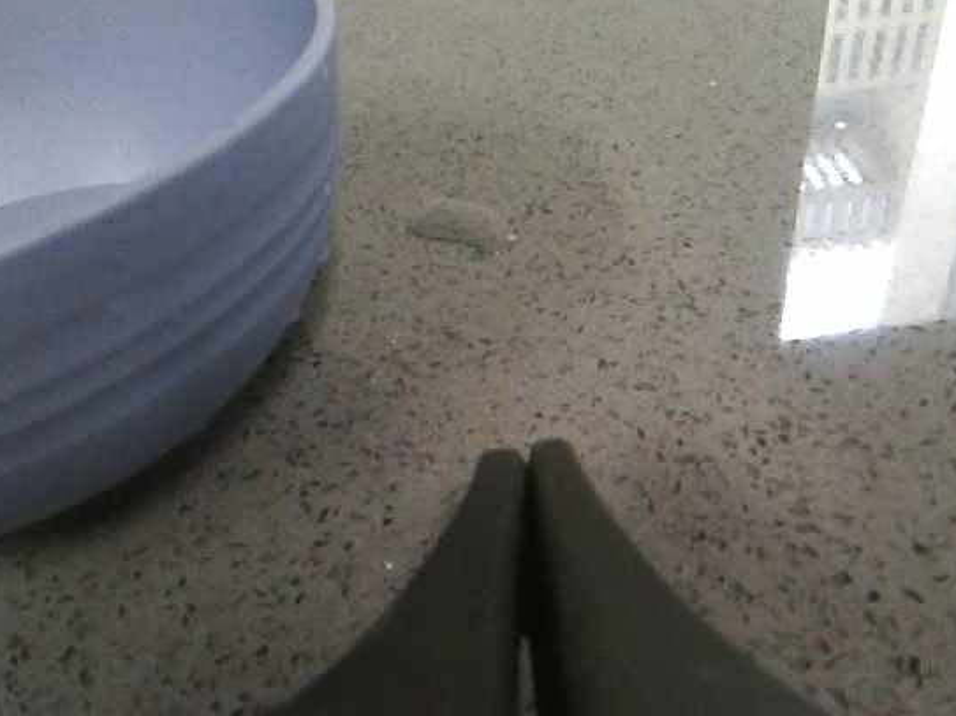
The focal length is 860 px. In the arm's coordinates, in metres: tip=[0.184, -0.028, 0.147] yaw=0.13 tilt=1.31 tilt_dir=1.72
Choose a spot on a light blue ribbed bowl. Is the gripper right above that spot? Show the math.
Light blue ribbed bowl: at (122, 204)
Where the gripper would land: (554, 635)
Gap right in the image: about -0.045 m
Gap up in the image: about 0.014 m
Image right, in the arm's axes = (cos(yaw), sin(yaw)) = (cos(0.13), sin(0.13)) = (0.992, 0.130)
Image up, in the arm's axes = (-sin(yaw), cos(yaw)) = (-0.130, 0.992)
Move = gap right * image right + gap up * image up = -0.045 * (0.992, 0.130) + 0.014 * (-0.130, 0.992) = (-0.046, 0.008) m
New position = tip + move = (0.184, -0.028) + (-0.046, 0.008) = (0.138, -0.020) m
Distance to move = sqrt((-0.046)^2 + 0.008^2) = 0.047 m
Lined up (within 0.02 m)? 0.047 >= 0.02, so no
